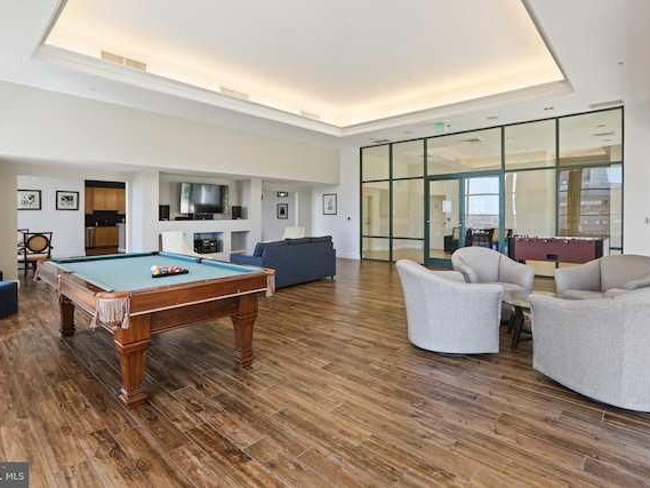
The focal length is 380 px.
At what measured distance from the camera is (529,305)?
3222 mm

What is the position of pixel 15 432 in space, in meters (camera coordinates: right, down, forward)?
(-1.78, 1.08, 2.12)

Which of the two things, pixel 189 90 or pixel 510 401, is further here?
pixel 189 90

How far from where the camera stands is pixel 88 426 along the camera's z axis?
2206 mm

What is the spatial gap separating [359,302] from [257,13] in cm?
392

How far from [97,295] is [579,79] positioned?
6375mm

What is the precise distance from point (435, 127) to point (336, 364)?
615cm

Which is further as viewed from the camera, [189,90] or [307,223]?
[307,223]

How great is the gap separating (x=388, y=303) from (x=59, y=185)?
1036cm

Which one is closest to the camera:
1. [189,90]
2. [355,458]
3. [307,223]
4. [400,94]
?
[355,458]

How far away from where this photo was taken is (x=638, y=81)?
5435 millimetres

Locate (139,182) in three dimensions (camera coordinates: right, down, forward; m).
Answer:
(-3.91, -1.30, 7.88)

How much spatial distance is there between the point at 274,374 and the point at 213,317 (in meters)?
0.67

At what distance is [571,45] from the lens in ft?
14.1

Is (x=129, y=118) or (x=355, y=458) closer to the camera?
(x=355, y=458)

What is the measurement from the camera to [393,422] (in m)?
2.33

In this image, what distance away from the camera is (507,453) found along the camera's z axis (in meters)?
2.04

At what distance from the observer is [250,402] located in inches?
99.9

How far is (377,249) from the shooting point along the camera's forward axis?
35.0ft

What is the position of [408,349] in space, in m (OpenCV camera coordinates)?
(0.78, 0.99, 3.57)

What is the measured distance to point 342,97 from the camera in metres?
7.75

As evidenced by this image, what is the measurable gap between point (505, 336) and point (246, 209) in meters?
7.36

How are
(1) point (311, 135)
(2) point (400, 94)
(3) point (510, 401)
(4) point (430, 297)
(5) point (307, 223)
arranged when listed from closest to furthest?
(3) point (510, 401), (4) point (430, 297), (2) point (400, 94), (1) point (311, 135), (5) point (307, 223)
